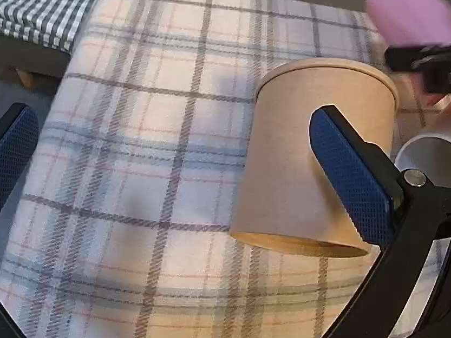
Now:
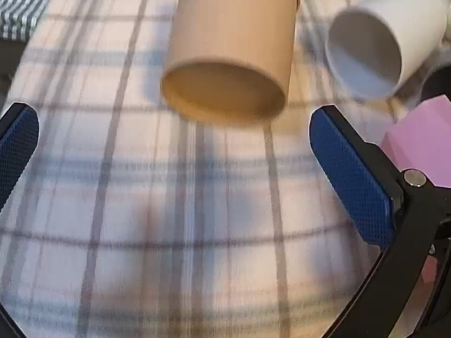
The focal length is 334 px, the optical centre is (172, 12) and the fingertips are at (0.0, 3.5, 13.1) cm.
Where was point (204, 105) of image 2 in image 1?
[269, 238]
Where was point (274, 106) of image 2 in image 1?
[345, 250]
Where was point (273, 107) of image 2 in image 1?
[344, 250]
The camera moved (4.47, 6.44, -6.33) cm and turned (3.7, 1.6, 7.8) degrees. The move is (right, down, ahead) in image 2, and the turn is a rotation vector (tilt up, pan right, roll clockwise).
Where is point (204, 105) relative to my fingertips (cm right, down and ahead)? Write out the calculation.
Match in image 1: (269, 238)
Lens distortion: too large to triangulate
Depth by eye ≈ 20.5 cm
Right of the camera ≈ 2.0 cm
Down from the camera ≈ 5.9 cm
From the fingertips = (right, down, depth) − fingertips = (2.0, 5.9, 20.5) − (0.0, 3.5, 13.1) = (2.0, 2.4, 7.4) cm
Is that point where the fingertips would close? no
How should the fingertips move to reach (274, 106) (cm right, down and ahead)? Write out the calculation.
Match in image 1: (345, 250)
Lens distortion: too large to triangulate
Depth by eye ≈ 18.2 cm
Right of the camera ≈ 5.9 cm
Down from the camera ≈ 5.5 cm
From the fingertips = (right, down, depth) − fingertips = (5.9, 5.5, 18.2) − (0.0, 3.5, 13.1) = (5.9, 2.0, 5.1) cm
Is that point where the fingertips would close? no
